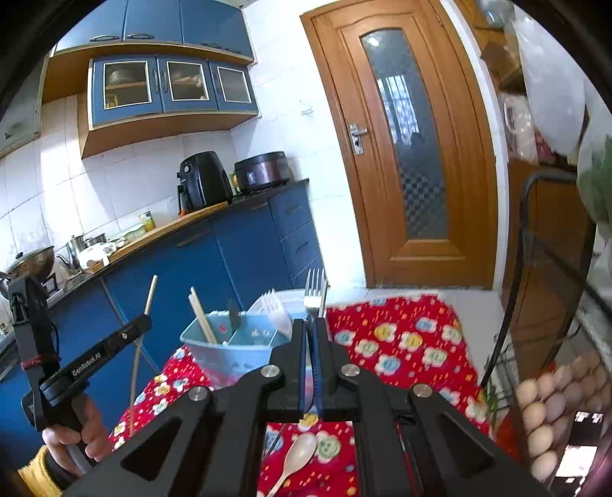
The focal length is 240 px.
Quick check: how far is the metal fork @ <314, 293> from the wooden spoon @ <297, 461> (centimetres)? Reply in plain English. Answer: Straight-line distance, the metal fork @ <314, 293> to the wooden spoon @ <297, 461>: 20.7 centimetres.
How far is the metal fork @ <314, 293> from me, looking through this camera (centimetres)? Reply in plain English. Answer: The distance from the camera to the metal fork @ <314, 293> is 27.2 centimetres.
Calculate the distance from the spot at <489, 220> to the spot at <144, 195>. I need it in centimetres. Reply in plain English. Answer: A straight line from the spot at <489, 220> to the spot at <144, 195> would be 186.9 centimetres long.
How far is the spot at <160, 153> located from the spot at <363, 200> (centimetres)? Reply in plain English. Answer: Measured point to point, the spot at <160, 153> and the spot at <363, 200> are 122.9 centimetres apart.
